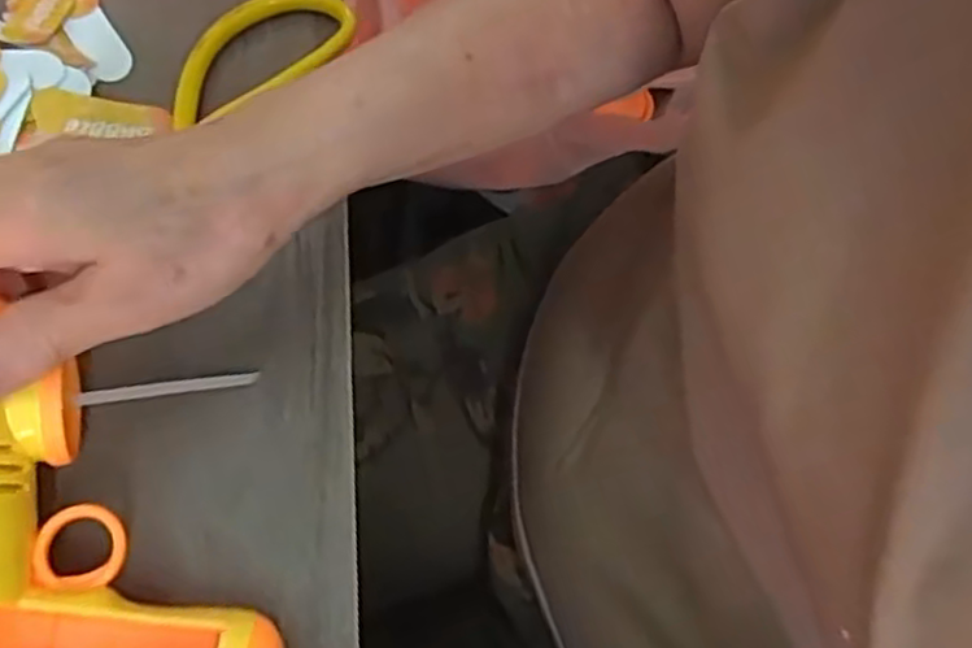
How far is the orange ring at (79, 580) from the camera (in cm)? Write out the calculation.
Edges: (32, 550), (127, 550)
Real size ≈ 2.8 cm
Size in the image = 127 − 32 = 95 px
Focal length ≈ 860 px
Distance = focal length × real size ÷ size in the image = 860 × 2.8 ÷ 95 = 25.3 cm
